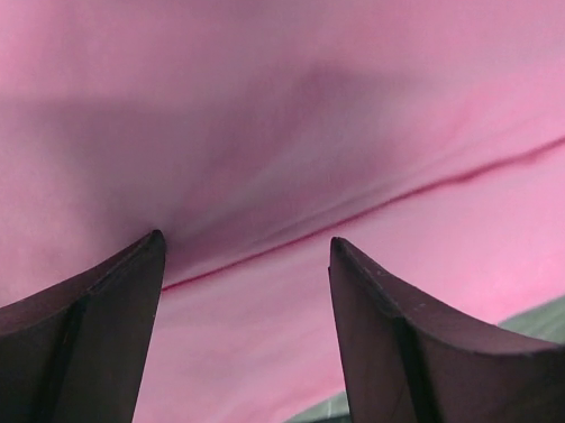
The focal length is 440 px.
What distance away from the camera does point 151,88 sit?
115 mm

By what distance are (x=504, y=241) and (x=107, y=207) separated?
0.17 metres

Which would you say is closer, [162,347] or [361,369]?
[361,369]

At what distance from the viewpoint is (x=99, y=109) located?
0.11m

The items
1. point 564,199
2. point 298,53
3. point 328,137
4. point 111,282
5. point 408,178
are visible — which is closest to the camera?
point 111,282

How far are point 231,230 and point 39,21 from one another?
8.6 cm

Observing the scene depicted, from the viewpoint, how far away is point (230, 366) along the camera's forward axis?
7.53 inches

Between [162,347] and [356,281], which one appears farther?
[162,347]

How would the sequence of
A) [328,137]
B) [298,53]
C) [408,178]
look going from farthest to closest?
[408,178], [328,137], [298,53]

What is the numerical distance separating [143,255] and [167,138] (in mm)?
34

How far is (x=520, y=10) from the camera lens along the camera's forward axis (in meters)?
0.13

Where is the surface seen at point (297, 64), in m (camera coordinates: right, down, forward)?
(0.004, -0.042, 0.124)

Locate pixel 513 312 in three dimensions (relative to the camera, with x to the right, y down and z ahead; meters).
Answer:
(0.119, 0.052, 0.233)

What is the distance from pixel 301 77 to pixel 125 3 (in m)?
0.05

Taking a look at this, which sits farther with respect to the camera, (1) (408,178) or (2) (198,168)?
(1) (408,178)

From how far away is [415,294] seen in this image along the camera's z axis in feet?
0.32

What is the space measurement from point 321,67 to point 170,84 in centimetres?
4.4

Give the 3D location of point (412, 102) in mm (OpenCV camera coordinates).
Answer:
(43, -36, 145)

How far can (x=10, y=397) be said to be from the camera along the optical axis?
0.06 metres

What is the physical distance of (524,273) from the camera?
0.21m

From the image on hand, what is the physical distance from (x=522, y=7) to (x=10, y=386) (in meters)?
0.16

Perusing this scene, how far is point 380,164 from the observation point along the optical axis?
15.6 cm

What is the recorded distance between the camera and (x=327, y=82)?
13.1 centimetres
